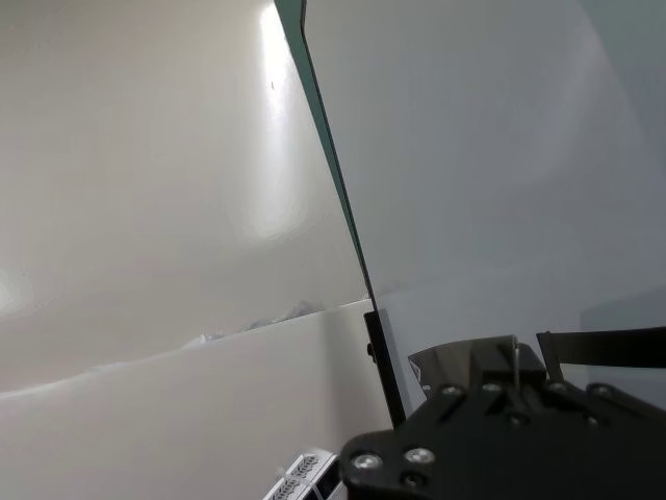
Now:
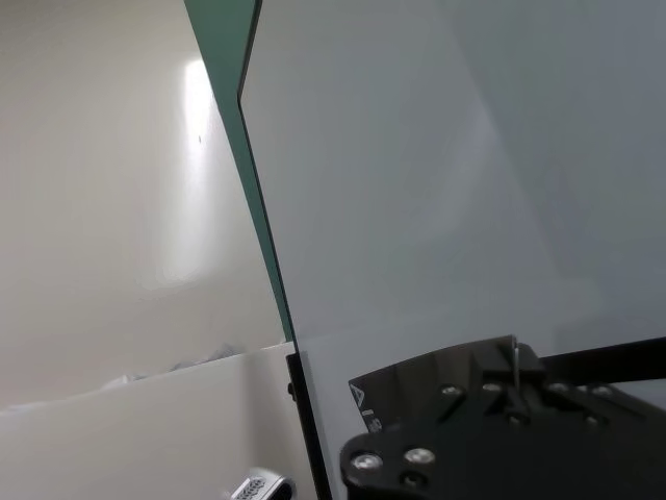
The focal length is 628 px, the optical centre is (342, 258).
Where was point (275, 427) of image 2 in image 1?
[357, 389]
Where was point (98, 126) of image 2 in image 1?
[171, 79]
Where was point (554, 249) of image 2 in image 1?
out of view
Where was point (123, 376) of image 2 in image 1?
[201, 336]
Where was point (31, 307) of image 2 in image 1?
[113, 266]
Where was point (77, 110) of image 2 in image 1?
[150, 63]
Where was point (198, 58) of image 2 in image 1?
[270, 0]
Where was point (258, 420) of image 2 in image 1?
[339, 381]
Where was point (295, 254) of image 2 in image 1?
[367, 200]
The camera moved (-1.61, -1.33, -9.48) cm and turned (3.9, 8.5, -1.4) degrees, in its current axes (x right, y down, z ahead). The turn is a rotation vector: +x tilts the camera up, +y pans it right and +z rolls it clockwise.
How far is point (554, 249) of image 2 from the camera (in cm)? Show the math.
In image 1: out of view, so can't triangulate
Estimated depth ≈ 30.8 cm
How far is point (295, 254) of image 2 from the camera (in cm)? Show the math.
In image 1: (367, 200)
Lens distortion: small
Without the rotation = (367, 200) rotated by (-3.9, -8.5, 1.4) degrees = (275, 242)
Disparity in x = 275 − 295 = -20 px
Pixels from centre = 275 − 342 = -67 px
Depth = (focal length × move right − pixels from centre × move ahead) / disparity = (628 × (-1.61) − (-67) × (-9.48)) / (-20) = (-1011.08 − 635.16) / (-20) = -1646.24 / (-20) = 82.3 cm
